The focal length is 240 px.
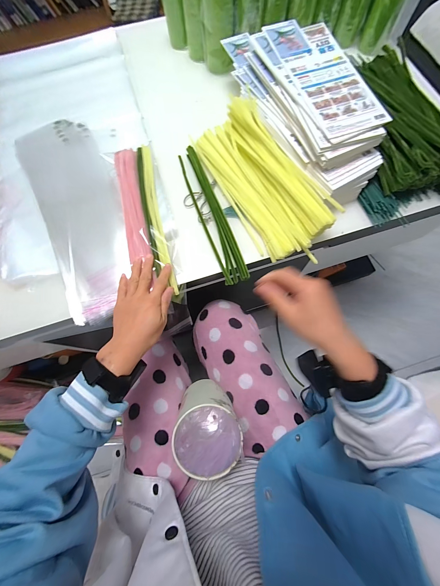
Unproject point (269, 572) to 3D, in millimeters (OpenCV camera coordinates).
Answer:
(47, 262, 230)

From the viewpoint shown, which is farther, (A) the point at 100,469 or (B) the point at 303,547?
(A) the point at 100,469

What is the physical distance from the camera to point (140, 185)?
45.0 centimetres

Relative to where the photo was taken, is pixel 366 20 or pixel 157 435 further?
pixel 366 20

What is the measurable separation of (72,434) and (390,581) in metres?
0.325

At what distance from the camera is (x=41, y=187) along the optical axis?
463 mm

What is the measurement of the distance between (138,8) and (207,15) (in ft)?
4.739

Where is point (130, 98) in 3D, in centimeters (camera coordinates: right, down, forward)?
(-20.9, -45.4, 57.0)

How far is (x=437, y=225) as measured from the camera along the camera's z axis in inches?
39.51

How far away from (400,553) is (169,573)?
0.202 m

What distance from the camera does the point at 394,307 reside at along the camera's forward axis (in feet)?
3.128

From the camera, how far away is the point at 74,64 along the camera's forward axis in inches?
24.32

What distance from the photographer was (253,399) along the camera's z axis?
0.438 m

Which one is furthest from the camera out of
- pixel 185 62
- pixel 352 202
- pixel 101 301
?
pixel 185 62

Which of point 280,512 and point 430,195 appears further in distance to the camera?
point 430,195

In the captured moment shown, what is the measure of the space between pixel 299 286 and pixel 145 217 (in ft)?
0.972

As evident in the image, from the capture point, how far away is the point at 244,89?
0.480 m

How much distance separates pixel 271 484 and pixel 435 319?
964 mm

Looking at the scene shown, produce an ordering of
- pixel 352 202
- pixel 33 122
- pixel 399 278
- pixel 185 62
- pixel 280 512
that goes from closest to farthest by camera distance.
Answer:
pixel 280 512 → pixel 352 202 → pixel 33 122 → pixel 185 62 → pixel 399 278

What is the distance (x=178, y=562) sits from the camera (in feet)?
0.771

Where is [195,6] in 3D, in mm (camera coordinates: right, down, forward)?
(-51, -607, 519)

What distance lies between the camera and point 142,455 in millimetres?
426

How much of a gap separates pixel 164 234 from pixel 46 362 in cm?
67.7
